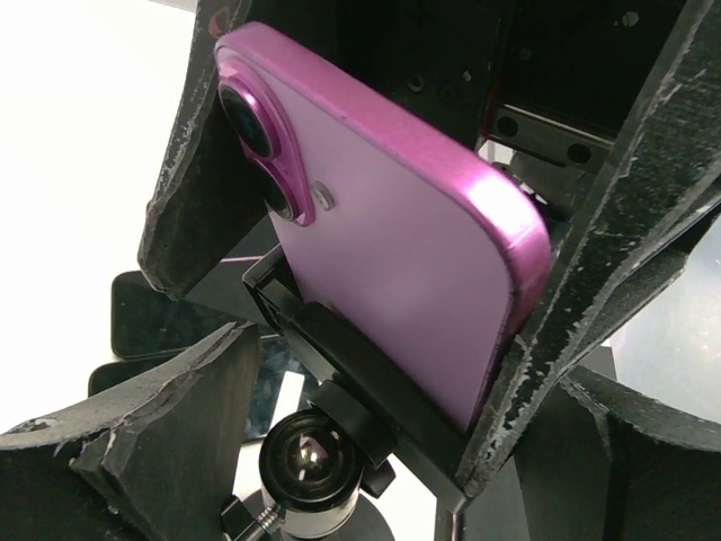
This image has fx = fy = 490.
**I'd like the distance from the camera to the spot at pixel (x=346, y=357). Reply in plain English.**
The distance between the lens and the spot at pixel (x=346, y=357) is 11.8 cm.

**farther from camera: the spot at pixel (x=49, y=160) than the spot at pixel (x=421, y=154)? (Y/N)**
Y

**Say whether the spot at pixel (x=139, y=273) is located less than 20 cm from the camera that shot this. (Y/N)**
N

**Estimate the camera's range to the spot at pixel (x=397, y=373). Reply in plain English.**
The camera sees the spot at pixel (x=397, y=373) at a depth of 11.6 cm.

